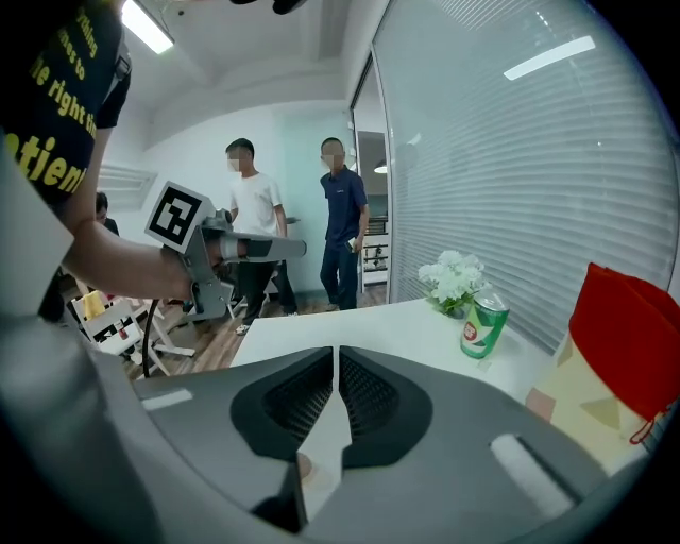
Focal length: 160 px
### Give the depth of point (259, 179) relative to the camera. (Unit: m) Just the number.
1.157

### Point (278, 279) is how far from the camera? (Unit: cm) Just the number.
154.2

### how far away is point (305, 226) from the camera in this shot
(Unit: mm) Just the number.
1778

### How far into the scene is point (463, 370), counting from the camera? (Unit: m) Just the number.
0.197

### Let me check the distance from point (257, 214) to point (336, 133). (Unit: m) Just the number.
1.282

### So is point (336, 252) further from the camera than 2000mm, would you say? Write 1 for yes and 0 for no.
0

